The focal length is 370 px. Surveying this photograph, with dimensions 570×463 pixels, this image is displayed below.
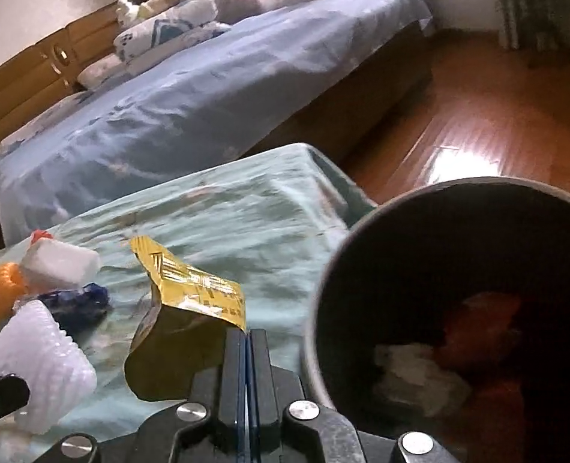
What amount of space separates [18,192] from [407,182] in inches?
41.50

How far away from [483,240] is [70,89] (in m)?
2.745

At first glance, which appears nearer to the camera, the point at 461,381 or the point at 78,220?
the point at 461,381

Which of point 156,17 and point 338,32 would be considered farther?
point 156,17

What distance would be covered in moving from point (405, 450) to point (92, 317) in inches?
11.87

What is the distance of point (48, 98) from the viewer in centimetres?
206.5

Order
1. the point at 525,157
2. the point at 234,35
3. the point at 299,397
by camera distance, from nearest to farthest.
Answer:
the point at 299,397 < the point at 525,157 < the point at 234,35

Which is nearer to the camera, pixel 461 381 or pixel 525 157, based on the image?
pixel 461 381

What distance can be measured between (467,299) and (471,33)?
247.7 cm

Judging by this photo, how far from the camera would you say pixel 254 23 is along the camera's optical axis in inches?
62.39

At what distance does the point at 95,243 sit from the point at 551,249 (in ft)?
1.533

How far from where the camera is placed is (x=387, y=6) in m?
1.230

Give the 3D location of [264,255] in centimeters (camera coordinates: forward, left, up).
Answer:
(28.9, 1.6, -1.9)

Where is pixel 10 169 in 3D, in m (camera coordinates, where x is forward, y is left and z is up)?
(0.959, 0.892, 0.216)

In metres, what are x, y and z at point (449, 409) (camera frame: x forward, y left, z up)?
(0.219, -0.119, -0.122)

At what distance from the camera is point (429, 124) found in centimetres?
134.4

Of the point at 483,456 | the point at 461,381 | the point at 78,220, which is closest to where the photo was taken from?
the point at 483,456

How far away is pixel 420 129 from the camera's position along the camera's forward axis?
133.2cm

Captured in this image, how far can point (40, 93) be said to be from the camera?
2020 mm

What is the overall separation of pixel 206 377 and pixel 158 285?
4.1cm

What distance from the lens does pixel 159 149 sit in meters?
0.702

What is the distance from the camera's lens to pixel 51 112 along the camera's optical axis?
73.72 inches

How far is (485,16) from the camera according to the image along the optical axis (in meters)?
1.817
